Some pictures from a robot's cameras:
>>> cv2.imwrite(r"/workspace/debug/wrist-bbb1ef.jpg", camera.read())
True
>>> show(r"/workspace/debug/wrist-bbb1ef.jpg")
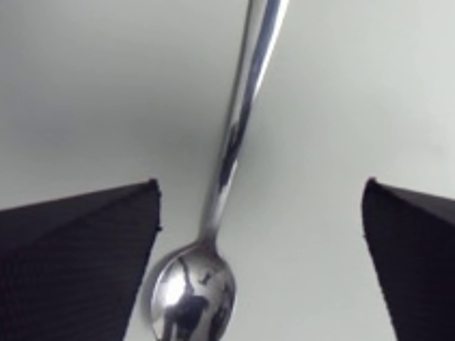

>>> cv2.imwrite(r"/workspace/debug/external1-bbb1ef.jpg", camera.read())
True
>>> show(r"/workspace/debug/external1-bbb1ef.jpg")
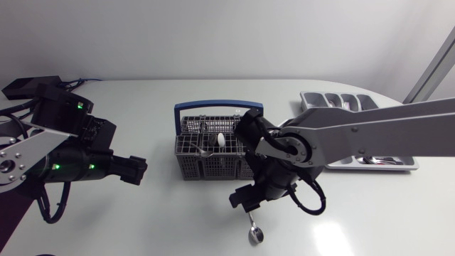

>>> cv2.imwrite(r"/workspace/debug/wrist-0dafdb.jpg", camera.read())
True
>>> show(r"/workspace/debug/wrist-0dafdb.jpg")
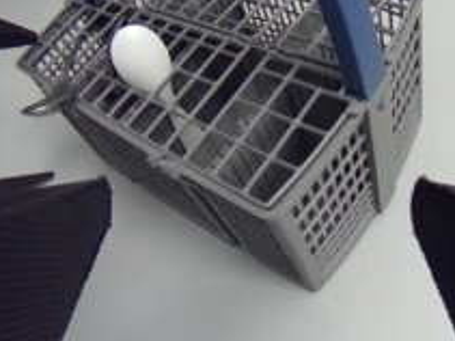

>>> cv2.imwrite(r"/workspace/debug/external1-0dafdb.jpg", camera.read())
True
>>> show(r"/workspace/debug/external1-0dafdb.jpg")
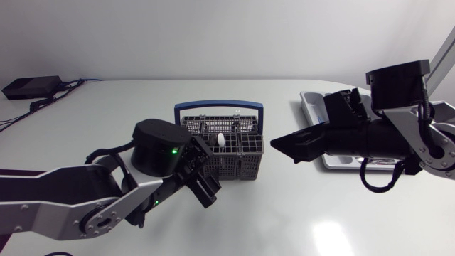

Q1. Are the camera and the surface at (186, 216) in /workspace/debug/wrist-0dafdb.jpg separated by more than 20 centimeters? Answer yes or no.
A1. Yes.

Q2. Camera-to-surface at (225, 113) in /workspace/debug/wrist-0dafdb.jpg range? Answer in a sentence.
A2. The surface at (225, 113) in /workspace/debug/wrist-0dafdb.jpg has a depth from the camera of 21.9 centimeters.

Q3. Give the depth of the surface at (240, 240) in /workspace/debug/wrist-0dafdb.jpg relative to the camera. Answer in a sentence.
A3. The camera sees the surface at (240, 240) in /workspace/debug/wrist-0dafdb.jpg at a depth of 28.3 centimeters.

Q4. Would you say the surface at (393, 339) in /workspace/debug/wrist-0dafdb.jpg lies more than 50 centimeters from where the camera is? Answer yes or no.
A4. No.

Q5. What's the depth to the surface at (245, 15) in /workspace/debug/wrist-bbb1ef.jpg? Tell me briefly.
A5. The surface at (245, 15) in /workspace/debug/wrist-bbb1ef.jpg sits 15.1 centimeters from the camera.

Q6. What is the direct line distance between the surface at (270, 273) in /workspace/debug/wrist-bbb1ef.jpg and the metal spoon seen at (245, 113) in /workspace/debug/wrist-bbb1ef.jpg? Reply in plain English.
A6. Straight-line distance, the surface at (270, 273) in /workspace/debug/wrist-bbb1ef.jpg to the metal spoon seen at (245, 113) in /workspace/debug/wrist-bbb1ef.jpg: 5.7 centimeters.

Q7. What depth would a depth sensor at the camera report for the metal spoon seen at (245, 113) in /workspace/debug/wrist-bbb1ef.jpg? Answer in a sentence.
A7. Relative to the camera, the metal spoon seen at (245, 113) in /workspace/debug/wrist-bbb1ef.jpg sits at a depth of 15.8 centimeters.

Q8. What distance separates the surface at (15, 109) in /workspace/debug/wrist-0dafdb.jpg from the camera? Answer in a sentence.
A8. Relative to the camera, the surface at (15, 109) in /workspace/debug/wrist-0dafdb.jpg sits at a depth of 47.6 centimeters.

